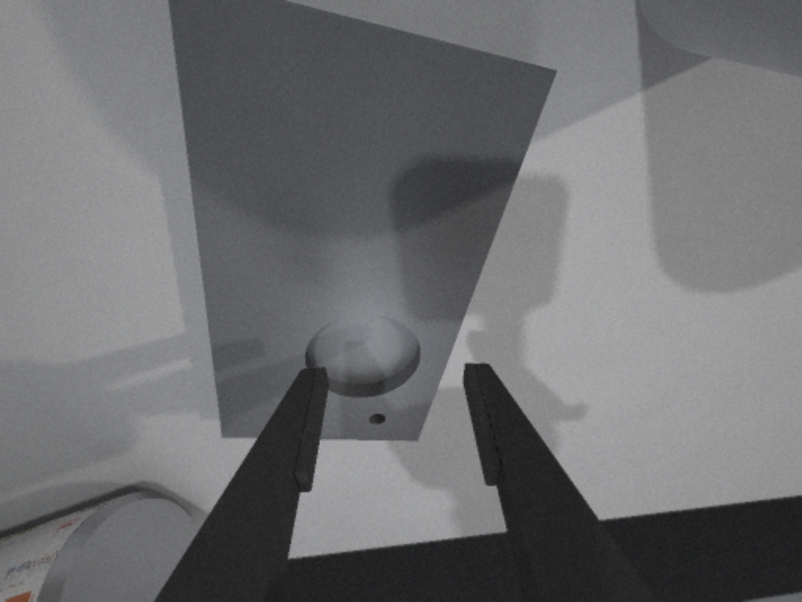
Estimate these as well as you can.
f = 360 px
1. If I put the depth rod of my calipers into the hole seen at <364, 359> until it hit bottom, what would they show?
6 millimeters
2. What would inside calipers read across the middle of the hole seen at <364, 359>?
39 millimeters
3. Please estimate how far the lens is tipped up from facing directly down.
36 degrees
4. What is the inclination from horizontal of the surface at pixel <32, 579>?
84 degrees
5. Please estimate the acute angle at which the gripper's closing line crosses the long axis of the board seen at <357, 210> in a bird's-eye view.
78 degrees
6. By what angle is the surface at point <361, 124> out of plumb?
90 degrees
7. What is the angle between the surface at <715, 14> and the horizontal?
84 degrees
